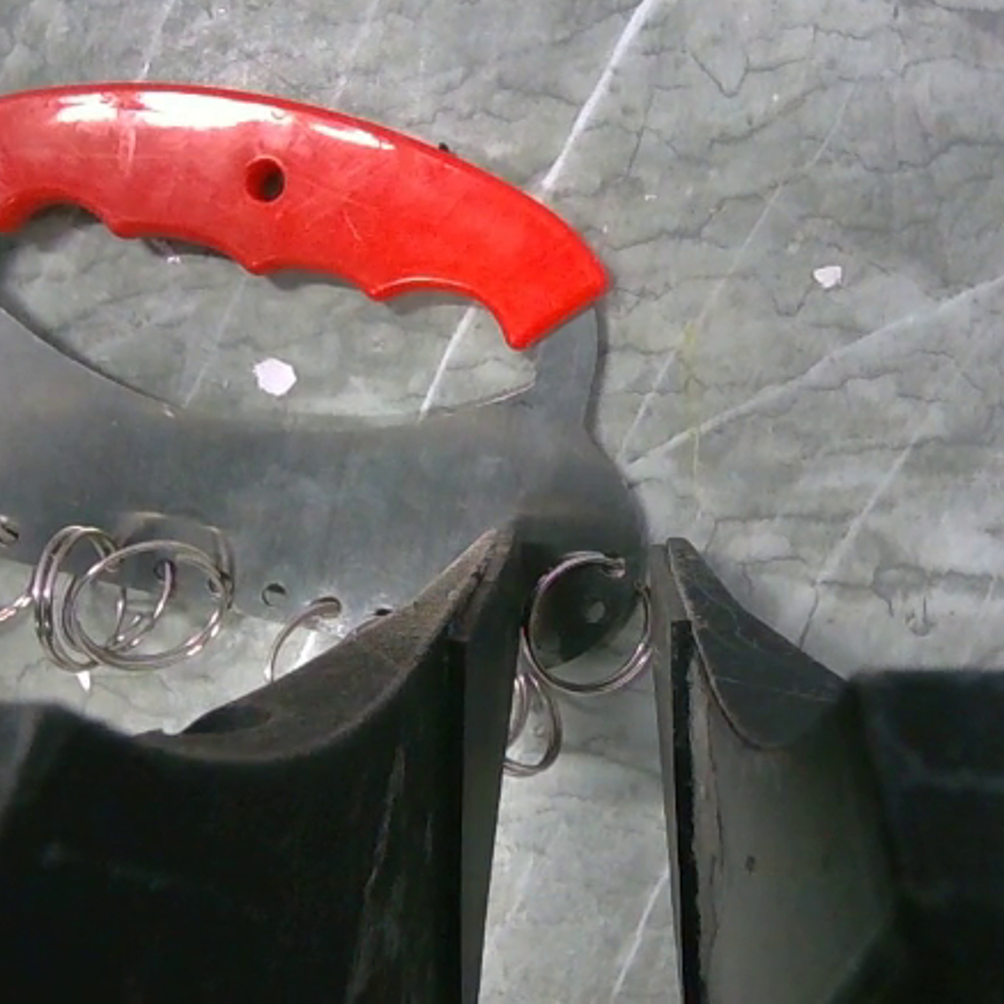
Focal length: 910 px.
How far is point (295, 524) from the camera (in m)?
0.160
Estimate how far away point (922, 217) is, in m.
0.148
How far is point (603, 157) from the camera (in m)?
0.152
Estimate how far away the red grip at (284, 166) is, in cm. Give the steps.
Physical size: about 2.8 cm
Opposite edges: (260, 271), (298, 105)
Size in pixels = sqrt((298 - 260)^2 + (271 - 105)^2) = 170 px
Depth = focal length * physical size / size in pixels = 910 * 2.8 / 170 = 15.0 cm
